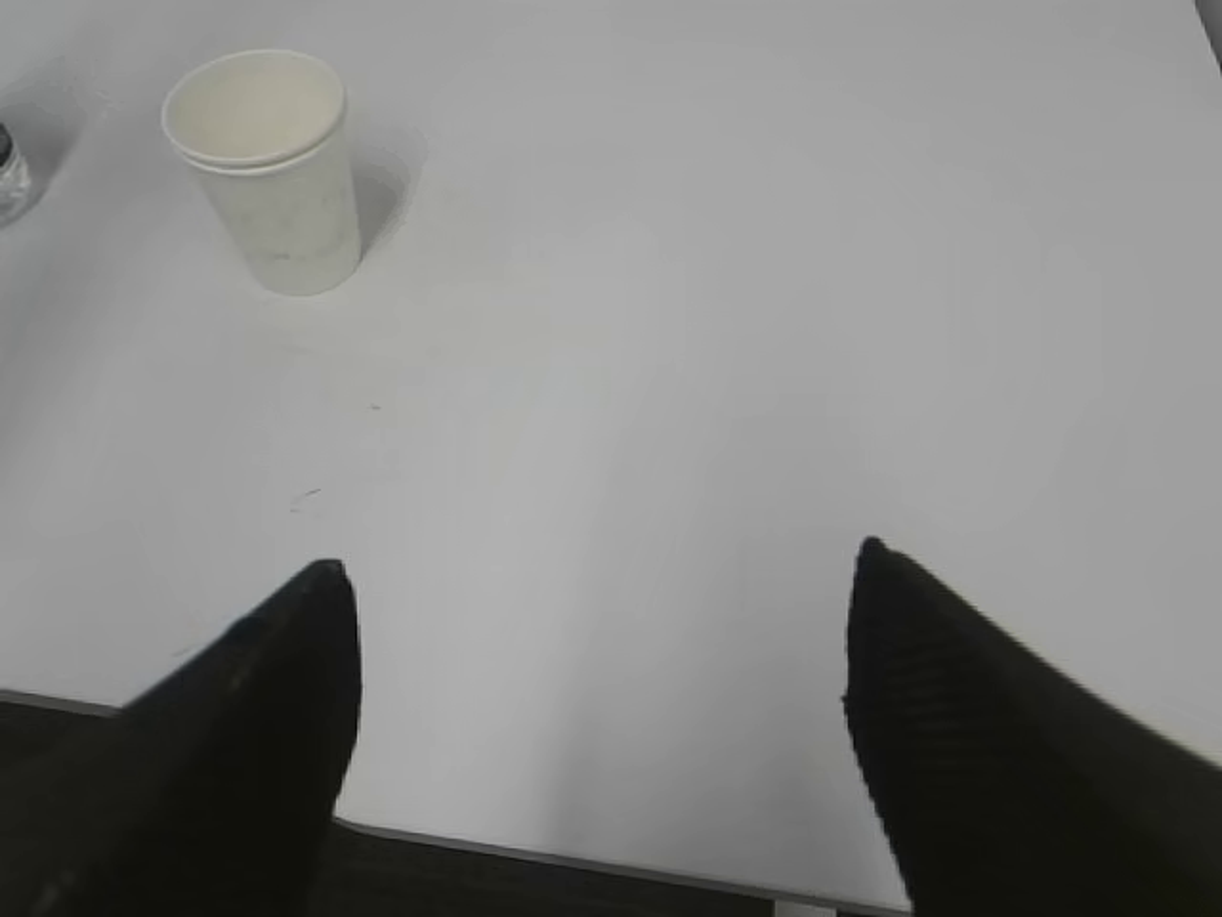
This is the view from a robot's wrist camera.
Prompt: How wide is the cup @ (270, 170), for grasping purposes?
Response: Around 2.5 in, I'd say.

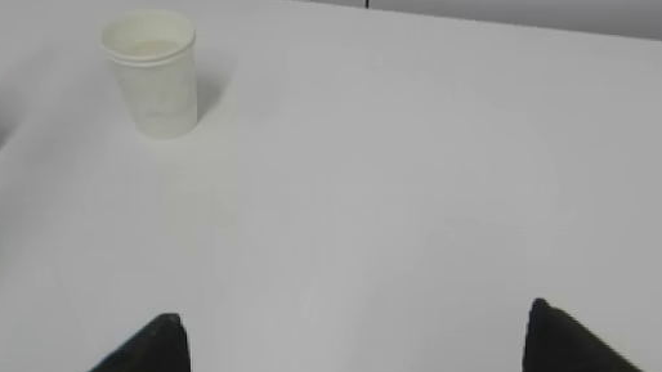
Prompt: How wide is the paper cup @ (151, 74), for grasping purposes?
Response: Around 2.3 in, I'd say.

